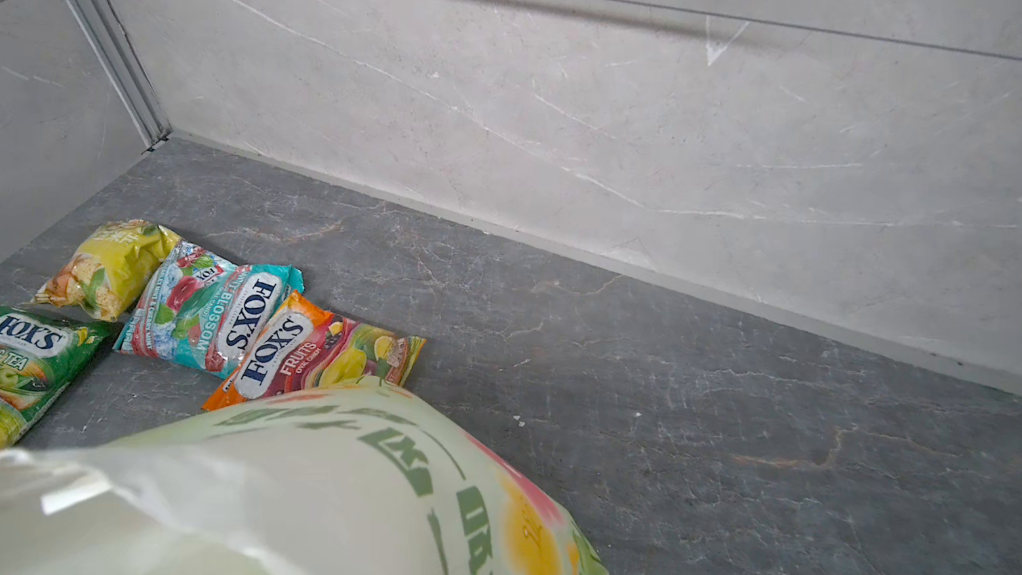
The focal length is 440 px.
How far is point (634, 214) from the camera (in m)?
0.466
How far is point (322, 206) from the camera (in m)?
0.564
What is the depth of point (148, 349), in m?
0.424
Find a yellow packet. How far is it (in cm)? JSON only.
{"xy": [101, 279], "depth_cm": 43.5}
